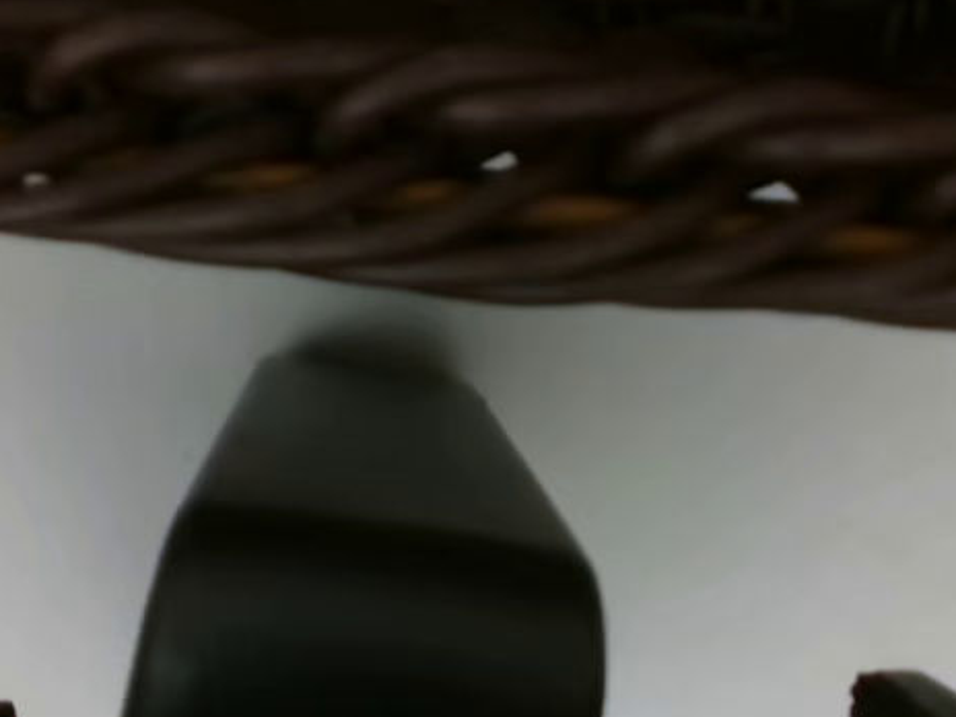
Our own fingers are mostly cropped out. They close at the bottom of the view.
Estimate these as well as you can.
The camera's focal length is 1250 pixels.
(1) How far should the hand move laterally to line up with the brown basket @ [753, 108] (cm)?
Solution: It comes to 1.8 centimetres to the right.
